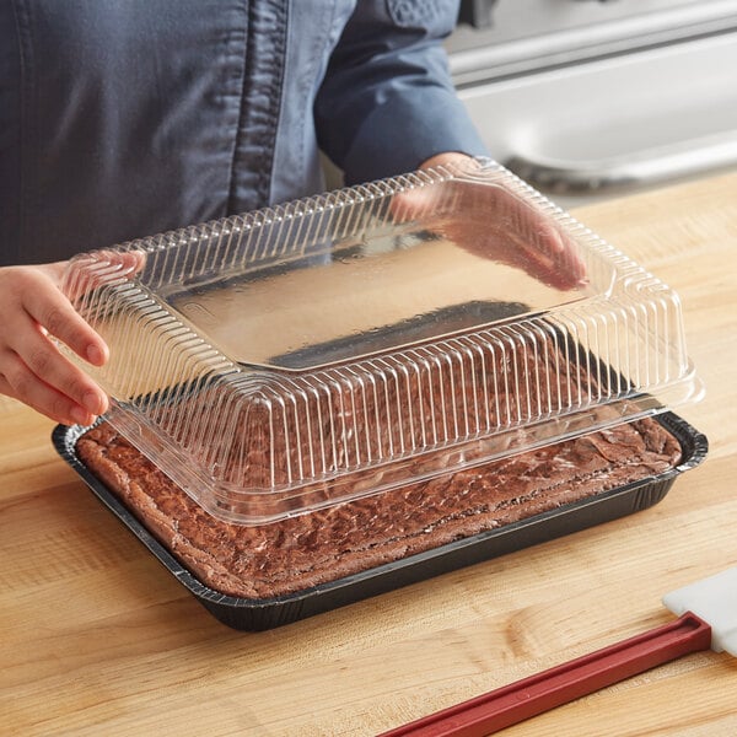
How much is the distance from the brownie at <371, 516> to the black baking pan at <410, 564>? Reply in plain English. -> My estimate is 1.8 in.
